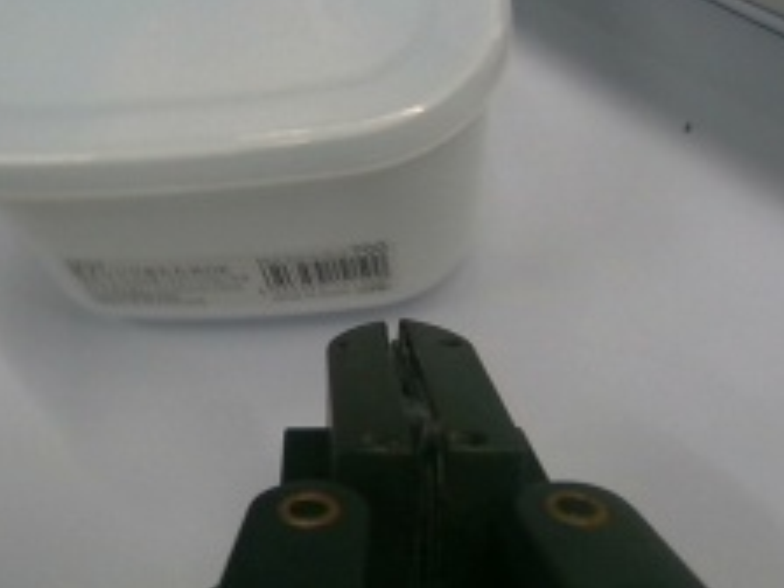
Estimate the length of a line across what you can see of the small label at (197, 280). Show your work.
Actual size ≈ 6.9 cm
Edge pixels: (86, 287), (390, 269)
Size in the image = √((390 - 86)² + (287 - 269)²) = 305 px
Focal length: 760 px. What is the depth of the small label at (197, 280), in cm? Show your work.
Distance from the camera = focal length · actual size / size in the image = 760 · 6.9 / 305 = 17.2 cm
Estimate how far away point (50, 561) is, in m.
0.16
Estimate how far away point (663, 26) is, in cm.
20.8
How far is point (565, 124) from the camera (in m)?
0.20
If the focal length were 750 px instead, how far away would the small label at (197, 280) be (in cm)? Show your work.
Distance from the camera = focal length · actual size / size in the image = 750 · 6.9 / 305 = 17.0 cm
